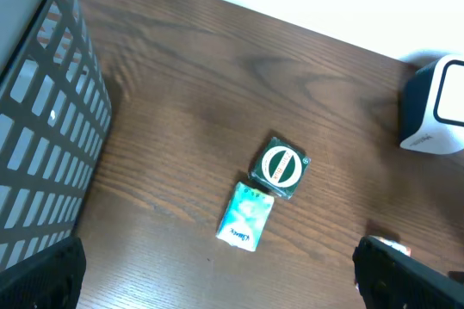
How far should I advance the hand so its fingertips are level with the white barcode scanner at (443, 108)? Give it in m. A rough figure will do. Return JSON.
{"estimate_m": 0.29}
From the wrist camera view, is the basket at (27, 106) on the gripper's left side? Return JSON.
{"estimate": true}
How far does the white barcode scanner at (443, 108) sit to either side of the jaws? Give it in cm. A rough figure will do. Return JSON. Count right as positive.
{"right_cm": 30}
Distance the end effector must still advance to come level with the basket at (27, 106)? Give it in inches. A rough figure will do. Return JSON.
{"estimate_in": 4}
